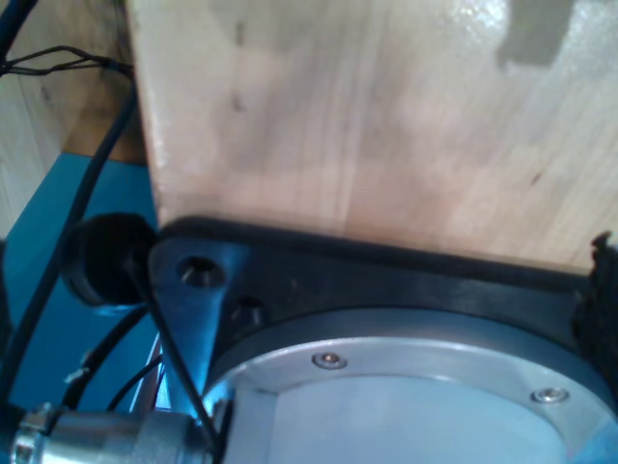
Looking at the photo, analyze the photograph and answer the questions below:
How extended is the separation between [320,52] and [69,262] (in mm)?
81

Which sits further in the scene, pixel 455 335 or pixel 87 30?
pixel 87 30

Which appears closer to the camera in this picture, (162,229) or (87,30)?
(162,229)

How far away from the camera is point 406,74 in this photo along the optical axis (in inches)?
3.95

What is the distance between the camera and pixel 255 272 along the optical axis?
13.5cm

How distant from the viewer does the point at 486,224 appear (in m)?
0.123

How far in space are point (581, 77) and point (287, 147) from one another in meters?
0.053

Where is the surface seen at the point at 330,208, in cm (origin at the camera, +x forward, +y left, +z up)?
(12.5, -0.5, 0.6)

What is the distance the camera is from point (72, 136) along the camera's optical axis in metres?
1.247

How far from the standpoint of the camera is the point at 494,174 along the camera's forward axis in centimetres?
11.3

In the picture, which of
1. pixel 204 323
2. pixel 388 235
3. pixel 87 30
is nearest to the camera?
pixel 388 235

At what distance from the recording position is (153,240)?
14.9 cm

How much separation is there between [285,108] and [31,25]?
3.732 ft

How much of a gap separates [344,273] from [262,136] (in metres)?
0.037

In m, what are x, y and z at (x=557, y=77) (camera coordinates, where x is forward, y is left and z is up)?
(0.098, -0.041, 0.026)

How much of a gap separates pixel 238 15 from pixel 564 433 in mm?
132

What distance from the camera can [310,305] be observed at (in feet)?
0.461

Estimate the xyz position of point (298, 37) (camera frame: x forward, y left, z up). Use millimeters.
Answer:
(98, 1, 33)

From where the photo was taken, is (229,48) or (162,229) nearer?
(229,48)

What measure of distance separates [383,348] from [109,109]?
45.50 inches

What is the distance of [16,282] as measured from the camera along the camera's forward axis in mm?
1114

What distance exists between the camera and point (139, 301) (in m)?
0.147

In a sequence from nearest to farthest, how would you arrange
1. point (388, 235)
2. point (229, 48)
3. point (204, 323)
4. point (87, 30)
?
point (229, 48) < point (388, 235) < point (204, 323) < point (87, 30)
